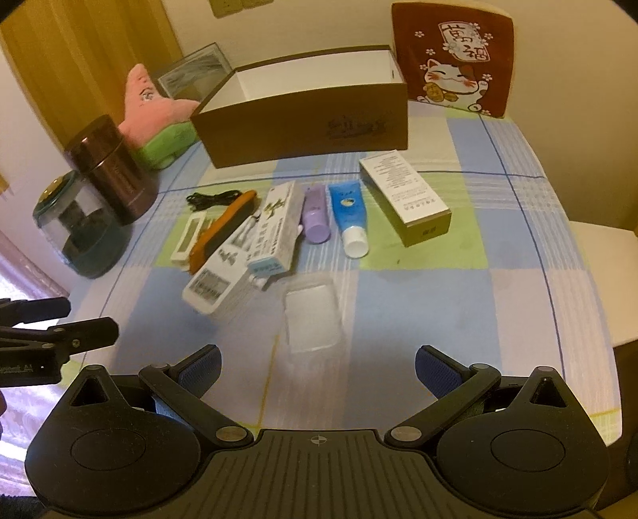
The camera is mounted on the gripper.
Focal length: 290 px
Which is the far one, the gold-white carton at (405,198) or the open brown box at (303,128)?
open brown box

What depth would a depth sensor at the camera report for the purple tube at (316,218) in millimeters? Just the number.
345

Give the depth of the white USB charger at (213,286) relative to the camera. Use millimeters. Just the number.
308

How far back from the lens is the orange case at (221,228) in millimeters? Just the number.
363

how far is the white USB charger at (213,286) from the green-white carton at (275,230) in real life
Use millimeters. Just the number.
90

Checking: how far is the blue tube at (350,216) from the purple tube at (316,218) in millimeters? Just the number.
41

